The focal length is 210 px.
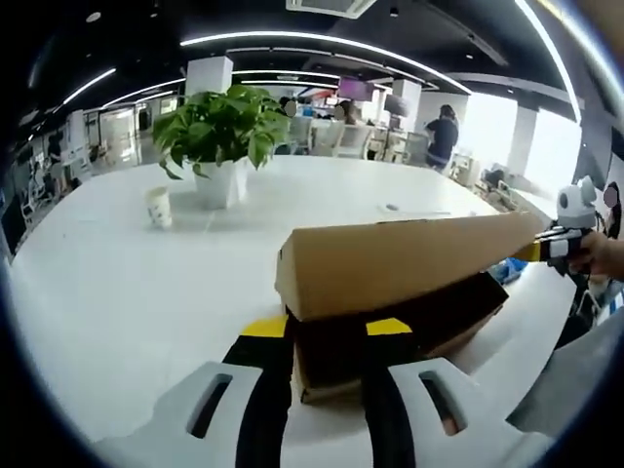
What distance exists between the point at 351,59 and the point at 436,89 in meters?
2.81

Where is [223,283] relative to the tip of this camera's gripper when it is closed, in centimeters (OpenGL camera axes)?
(-15.1, -4.0, -17.0)

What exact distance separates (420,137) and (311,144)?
5.436 feet

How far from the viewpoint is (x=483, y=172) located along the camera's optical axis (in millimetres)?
3626

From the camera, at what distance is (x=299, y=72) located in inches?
202.79

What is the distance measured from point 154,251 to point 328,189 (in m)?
0.52

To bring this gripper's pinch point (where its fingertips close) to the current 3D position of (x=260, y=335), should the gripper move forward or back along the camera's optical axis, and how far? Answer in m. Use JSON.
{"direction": "back", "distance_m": 0.039}

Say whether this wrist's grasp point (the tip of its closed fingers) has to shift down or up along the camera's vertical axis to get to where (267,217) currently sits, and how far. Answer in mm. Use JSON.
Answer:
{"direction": "up", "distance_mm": 70}

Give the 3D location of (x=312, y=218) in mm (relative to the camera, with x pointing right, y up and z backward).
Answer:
(-19, 18, -492)

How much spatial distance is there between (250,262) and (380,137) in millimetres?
4736

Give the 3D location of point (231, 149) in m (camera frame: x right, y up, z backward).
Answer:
(-0.196, 0.169, -0.404)

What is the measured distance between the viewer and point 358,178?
2.605 feet

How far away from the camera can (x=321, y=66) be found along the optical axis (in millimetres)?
4993

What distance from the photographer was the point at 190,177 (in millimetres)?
666

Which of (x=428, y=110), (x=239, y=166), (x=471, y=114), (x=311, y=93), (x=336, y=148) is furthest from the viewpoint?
(x=311, y=93)

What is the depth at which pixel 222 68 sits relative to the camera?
3.50 meters

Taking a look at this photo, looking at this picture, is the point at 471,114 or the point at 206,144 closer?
the point at 206,144

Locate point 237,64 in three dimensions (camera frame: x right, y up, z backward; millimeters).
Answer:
(-2471, 4788, -4362)

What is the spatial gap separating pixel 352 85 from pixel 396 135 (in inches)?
52.74

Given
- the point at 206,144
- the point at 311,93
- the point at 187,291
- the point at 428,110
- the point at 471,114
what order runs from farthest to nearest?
1. the point at 311,93
2. the point at 428,110
3. the point at 471,114
4. the point at 206,144
5. the point at 187,291

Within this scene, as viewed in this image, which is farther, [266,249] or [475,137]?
[475,137]

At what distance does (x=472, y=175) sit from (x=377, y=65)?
3816 millimetres

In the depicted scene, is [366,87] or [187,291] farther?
[366,87]

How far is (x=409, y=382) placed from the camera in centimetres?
4.6

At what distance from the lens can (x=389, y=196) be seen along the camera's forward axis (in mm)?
674

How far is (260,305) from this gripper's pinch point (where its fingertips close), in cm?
18.0

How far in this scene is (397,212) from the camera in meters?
0.57
